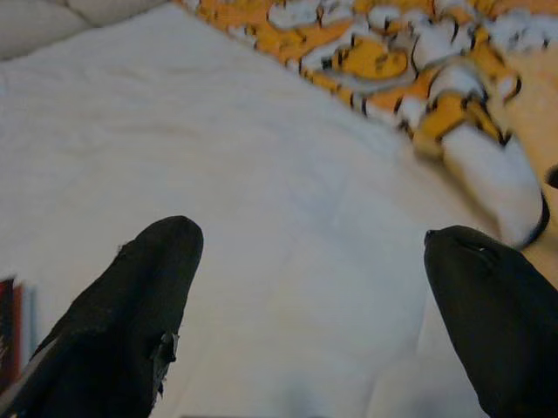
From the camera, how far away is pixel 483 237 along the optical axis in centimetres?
8.5

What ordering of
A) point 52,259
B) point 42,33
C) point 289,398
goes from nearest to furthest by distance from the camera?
point 289,398, point 52,259, point 42,33

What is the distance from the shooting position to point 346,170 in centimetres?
39.0

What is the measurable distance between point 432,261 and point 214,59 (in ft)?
2.185

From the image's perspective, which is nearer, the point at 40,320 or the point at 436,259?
the point at 436,259

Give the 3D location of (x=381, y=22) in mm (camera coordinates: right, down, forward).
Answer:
(170, -326, 612)

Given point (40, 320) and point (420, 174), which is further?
point (420, 174)

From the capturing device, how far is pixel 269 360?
0.866 feet

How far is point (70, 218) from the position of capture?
41.0 centimetres

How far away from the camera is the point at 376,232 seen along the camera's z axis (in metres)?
0.329

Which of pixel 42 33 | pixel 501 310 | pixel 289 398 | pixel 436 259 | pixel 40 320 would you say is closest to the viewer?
pixel 501 310

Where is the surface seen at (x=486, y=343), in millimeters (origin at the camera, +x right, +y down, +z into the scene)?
(41, 27, 72)

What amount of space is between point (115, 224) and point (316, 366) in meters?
0.264

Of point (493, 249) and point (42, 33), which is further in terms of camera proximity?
point (42, 33)

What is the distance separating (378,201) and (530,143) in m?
0.151

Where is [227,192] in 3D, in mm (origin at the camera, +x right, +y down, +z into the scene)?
(-60, -20, 396)

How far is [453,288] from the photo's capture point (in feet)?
0.277

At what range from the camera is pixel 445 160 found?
325 millimetres

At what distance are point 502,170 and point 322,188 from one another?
0.163 metres

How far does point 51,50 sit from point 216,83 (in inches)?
22.56

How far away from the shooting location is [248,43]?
0.692 m

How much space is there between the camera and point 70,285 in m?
0.339

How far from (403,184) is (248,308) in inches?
7.77
